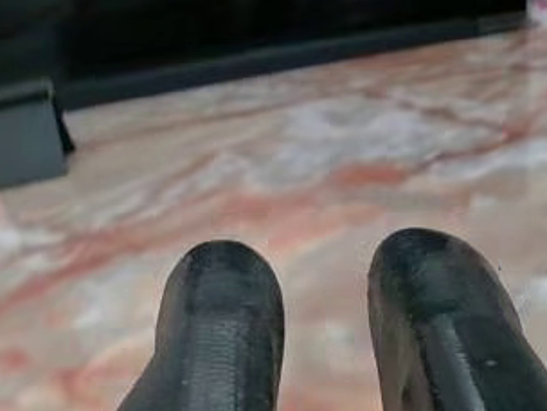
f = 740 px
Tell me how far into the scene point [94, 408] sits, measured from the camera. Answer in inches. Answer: 12.2
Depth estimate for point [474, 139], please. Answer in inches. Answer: 20.6
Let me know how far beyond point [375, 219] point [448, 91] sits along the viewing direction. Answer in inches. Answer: 8.5
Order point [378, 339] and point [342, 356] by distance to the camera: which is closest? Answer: point [378, 339]
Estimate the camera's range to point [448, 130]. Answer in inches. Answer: 21.6
